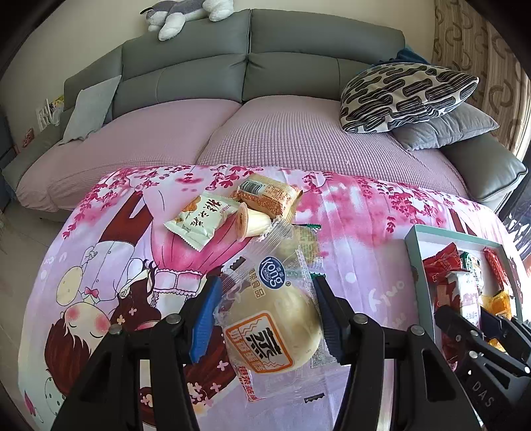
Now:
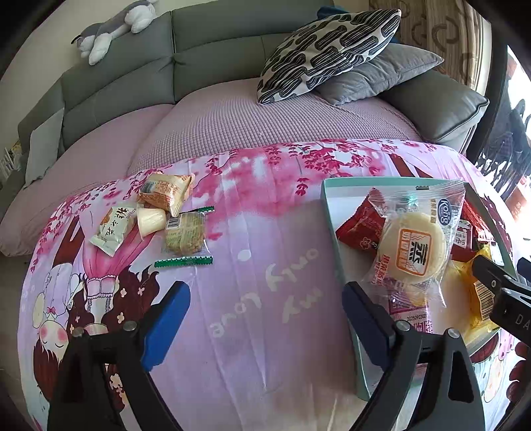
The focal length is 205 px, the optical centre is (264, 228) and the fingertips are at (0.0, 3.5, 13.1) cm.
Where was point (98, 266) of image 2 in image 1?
[175, 257]
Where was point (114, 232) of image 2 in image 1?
[203, 225]
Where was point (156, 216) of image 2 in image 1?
[262, 221]
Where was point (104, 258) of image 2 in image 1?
[183, 249]
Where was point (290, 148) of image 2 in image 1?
[378, 185]
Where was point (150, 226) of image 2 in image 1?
[255, 229]
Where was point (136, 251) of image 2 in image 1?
[229, 251]
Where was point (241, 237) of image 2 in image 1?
[347, 261]
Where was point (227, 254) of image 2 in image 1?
[335, 273]
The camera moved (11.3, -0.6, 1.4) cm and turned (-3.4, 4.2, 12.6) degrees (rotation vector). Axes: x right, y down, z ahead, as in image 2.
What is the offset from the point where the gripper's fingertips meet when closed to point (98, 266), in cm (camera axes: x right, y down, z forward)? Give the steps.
In image 1: (175, 257)
Lens distortion: too large to triangulate
Depth by eye ≈ 20.9 cm
Right of the camera ≈ -22.9 cm
Down from the camera ≈ 5.2 cm
Offset = (right, down, depth) - fingertips = (-22.9, 5.2, 20.9) - (0.0, 3.5, 13.1) = (-22.9, 1.7, 7.8) cm
Between the fingers? no
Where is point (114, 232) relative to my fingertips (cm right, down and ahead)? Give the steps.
In image 1: (203, 225)
Lens distortion: too large to triangulate
Depth by eye ≈ 22.7 cm
Right of the camera ≈ -20.8 cm
Down from the camera ≈ 0.6 cm
Offset = (right, down, depth) - fingertips = (-20.8, 0.6, 22.7) - (0.0, 3.5, 13.1) = (-20.8, -2.9, 9.6) cm
Between the fingers? no
